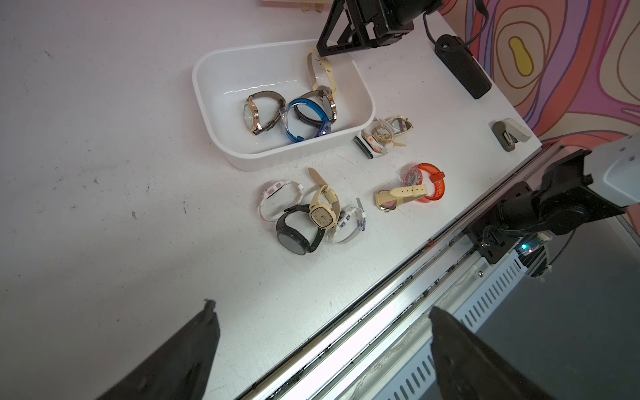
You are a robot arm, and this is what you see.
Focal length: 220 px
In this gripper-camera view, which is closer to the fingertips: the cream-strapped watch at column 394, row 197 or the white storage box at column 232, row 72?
the cream-strapped watch
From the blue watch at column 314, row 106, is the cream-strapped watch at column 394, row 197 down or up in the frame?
down
